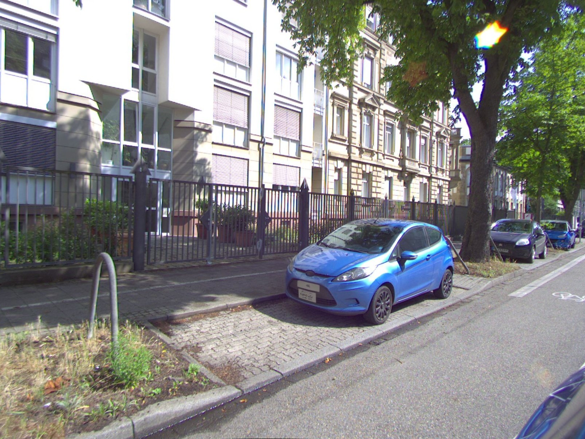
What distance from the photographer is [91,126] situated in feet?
40.4

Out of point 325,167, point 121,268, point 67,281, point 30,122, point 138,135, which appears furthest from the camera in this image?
point 325,167

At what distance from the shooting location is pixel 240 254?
10.5 metres

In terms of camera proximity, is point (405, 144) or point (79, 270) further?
point (405, 144)

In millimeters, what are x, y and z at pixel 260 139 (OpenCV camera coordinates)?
(-1593, -3796, 17805)

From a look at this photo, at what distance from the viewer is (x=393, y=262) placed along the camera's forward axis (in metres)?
5.66

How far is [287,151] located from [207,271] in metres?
12.7

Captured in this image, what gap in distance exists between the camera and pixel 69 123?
11.6 meters

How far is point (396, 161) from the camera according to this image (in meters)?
28.1

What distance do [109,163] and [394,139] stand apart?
825 inches

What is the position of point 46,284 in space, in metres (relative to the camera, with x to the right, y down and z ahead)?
(-4.29, 1.09, 6.09)

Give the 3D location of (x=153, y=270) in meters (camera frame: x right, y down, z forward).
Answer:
(-2.99, 1.05, 7.64)

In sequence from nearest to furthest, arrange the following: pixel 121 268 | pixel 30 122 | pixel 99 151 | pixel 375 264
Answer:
1. pixel 375 264
2. pixel 121 268
3. pixel 30 122
4. pixel 99 151

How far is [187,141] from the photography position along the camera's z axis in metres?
15.1

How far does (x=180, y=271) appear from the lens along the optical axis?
7644 millimetres

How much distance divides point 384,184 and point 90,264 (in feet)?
75.1

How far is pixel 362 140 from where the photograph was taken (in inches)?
955

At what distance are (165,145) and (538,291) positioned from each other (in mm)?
15051

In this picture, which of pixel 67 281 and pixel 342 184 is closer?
pixel 67 281

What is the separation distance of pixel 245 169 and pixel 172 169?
3608 millimetres

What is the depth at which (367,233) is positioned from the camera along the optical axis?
757 centimetres

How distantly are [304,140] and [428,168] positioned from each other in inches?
645

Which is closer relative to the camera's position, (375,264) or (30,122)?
(375,264)
